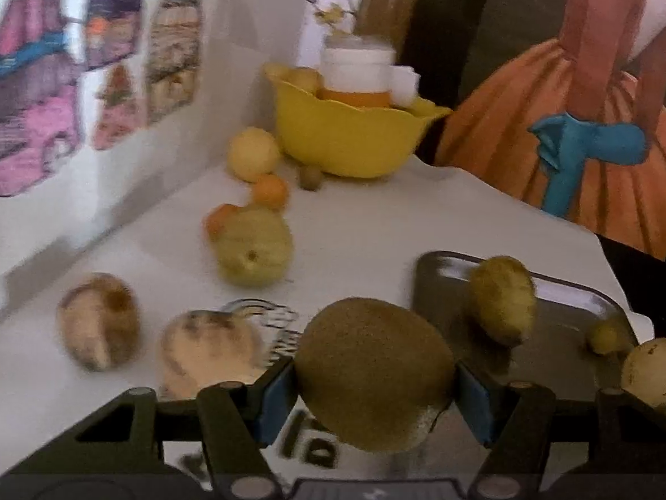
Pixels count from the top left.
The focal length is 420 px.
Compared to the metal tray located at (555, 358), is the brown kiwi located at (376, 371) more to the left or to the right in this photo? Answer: Left.
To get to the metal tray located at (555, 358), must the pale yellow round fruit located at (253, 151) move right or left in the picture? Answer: Right.
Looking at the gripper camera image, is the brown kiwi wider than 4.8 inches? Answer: No.
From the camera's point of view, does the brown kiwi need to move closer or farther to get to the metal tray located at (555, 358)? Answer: Farther.
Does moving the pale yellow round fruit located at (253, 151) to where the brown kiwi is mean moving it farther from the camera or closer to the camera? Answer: Closer.
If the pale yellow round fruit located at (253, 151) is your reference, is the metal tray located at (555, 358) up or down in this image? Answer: Down.
